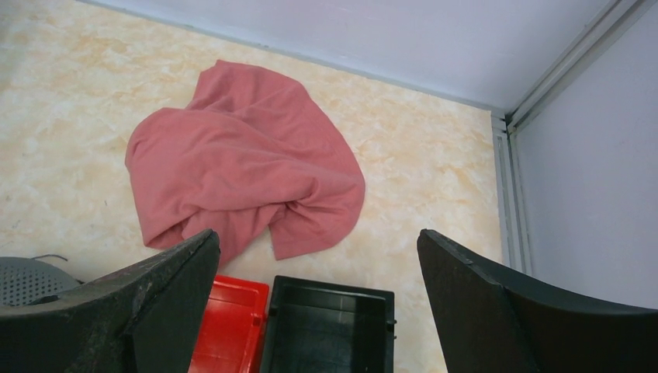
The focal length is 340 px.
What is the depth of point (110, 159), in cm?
43.9
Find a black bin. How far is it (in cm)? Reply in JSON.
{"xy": [326, 326], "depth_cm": 38.4}
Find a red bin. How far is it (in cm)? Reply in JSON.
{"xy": [229, 326], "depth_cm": 36.4}
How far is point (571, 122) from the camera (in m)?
0.506
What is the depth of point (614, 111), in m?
0.437
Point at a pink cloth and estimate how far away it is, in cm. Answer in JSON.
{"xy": [240, 163], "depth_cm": 40.4}
